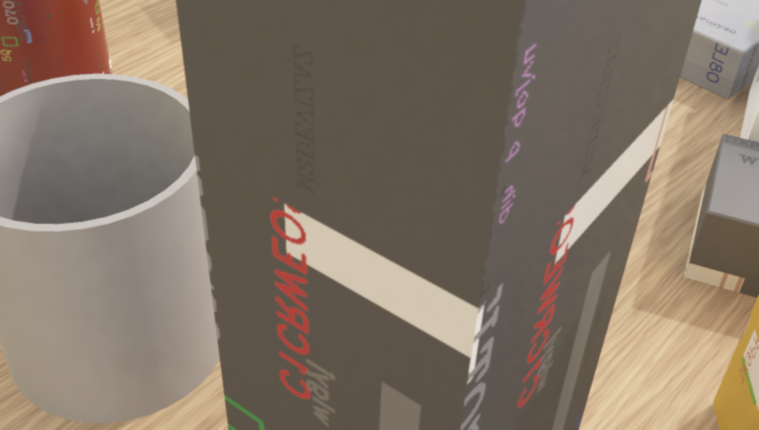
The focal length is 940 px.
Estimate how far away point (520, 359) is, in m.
0.192
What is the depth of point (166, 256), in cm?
28.9
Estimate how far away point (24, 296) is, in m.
0.284
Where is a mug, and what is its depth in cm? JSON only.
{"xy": [112, 278], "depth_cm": 28.1}
